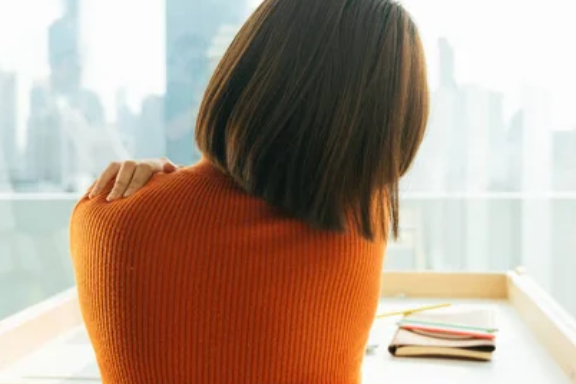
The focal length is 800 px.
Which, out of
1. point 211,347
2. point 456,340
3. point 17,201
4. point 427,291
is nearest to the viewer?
point 211,347

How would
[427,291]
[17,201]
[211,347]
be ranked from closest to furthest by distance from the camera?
1. [211,347]
2. [427,291]
3. [17,201]

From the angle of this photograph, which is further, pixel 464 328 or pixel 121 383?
pixel 464 328

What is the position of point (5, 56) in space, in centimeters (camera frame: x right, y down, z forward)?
(-70, -34, 200)

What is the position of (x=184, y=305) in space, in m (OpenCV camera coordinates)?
(-0.10, 0.11, 0.79)

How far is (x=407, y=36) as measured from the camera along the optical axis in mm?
874

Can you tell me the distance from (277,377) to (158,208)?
0.21 meters

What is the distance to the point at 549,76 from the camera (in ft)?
5.99

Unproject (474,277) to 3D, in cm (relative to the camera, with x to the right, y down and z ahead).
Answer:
(40, 18, 168)

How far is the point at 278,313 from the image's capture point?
0.80m

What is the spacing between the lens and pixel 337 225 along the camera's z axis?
81cm

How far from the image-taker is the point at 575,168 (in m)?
1.84

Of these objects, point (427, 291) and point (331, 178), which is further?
point (427, 291)

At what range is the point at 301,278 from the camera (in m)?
0.80

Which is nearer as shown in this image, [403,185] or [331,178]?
[331,178]

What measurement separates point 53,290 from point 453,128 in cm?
107

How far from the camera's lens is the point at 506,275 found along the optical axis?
1658mm

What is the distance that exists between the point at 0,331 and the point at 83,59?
94 cm

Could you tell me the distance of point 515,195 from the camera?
6.11 ft

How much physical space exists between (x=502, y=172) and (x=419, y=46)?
3.40ft

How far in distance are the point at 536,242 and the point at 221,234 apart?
127cm

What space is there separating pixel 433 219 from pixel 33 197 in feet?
3.27

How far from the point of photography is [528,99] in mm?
1834
